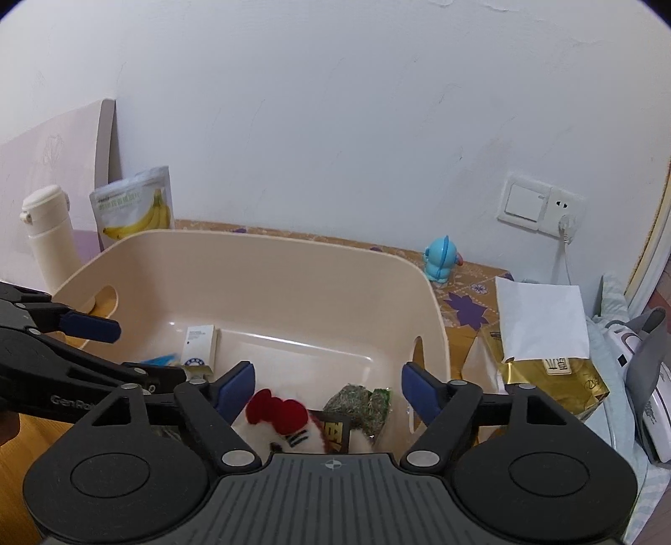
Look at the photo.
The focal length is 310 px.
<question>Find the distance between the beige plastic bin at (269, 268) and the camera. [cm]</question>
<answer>Roughly 28.2cm.</answer>
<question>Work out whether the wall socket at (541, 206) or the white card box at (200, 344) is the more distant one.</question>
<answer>the wall socket</answer>
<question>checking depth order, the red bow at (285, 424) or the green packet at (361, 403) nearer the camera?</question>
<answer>The red bow, by the look of it.</answer>
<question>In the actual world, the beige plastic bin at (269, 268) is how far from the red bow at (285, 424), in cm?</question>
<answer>About 16.7cm.</answer>
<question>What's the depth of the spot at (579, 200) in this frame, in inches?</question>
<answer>Estimated at 16.0in.</answer>
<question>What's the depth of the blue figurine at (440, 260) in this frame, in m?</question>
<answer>Looks like 0.422m.</answer>
